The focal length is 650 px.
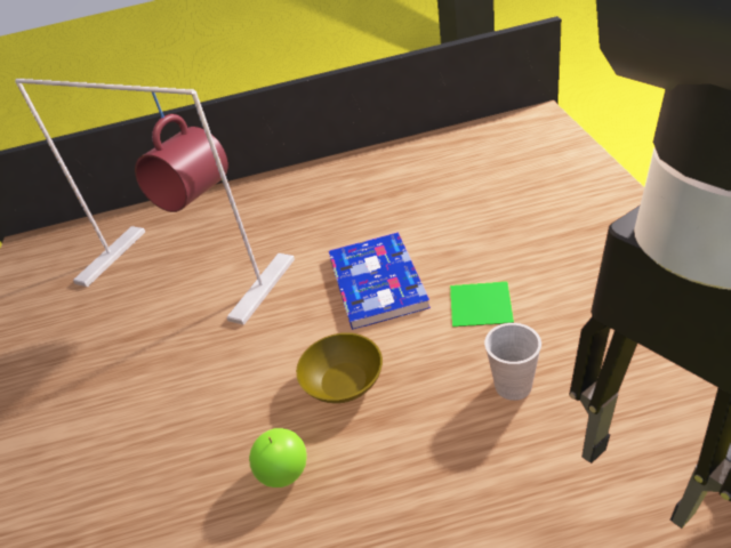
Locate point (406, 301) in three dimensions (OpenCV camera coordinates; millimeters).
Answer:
(60, 41, 954)

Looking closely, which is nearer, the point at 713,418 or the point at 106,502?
the point at 713,418

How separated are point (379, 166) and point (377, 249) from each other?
286mm

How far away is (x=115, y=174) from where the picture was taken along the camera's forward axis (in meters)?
1.271

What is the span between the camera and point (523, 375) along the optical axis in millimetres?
773

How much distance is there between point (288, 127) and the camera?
4.218 ft

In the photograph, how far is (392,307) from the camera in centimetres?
94.9

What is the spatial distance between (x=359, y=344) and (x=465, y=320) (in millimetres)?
158

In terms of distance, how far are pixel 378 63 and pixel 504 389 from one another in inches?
28.27

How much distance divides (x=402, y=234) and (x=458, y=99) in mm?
386

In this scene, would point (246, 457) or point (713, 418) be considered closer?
point (713, 418)

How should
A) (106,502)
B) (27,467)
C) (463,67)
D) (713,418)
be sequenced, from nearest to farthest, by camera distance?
(713,418), (106,502), (27,467), (463,67)

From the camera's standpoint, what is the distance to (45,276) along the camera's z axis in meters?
1.178

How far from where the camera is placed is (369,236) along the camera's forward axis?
3.660ft

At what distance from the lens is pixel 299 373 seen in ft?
2.821

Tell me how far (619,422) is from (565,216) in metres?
0.411

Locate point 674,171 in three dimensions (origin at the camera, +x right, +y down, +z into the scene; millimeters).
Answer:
(131, -43, 275)

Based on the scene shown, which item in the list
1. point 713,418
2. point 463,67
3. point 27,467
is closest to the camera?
point 713,418

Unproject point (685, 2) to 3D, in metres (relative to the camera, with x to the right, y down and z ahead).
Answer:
(0.113, -0.096, 0.229)

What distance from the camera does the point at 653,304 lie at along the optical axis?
32.1 cm

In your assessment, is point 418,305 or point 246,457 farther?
point 418,305

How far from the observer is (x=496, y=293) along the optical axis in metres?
0.959

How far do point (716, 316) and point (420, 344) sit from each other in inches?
24.54
